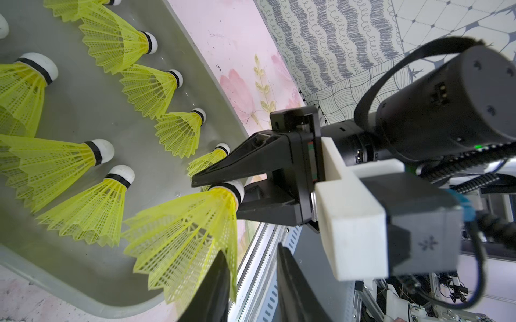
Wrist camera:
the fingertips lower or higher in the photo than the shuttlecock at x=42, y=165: lower
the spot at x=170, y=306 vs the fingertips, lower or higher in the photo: lower
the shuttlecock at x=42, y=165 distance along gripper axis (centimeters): 6.7
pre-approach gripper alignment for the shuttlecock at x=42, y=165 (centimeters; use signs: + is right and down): [-17.5, -1.4]
